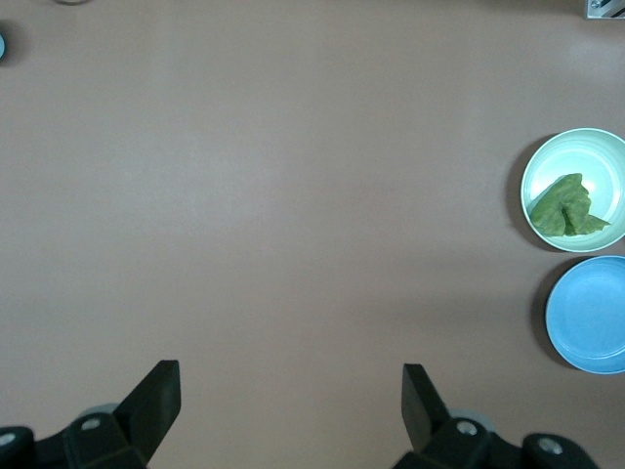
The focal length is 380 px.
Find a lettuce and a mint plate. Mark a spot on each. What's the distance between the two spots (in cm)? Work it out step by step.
Lettuce: at (566, 206), depth ≈ 60.7 cm
Mint plate: at (587, 153), depth ≈ 61.7 cm
Offset across the image ≈ 9.6 cm
Depth offset = 61.7 − 60.7 = 1.0 cm
Distance = √(offset across the image² + depth offset²) = √(9.6² + 1.0²) = 9.7 cm
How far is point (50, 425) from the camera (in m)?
0.662
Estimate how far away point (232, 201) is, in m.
0.636
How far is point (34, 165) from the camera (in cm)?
63.8
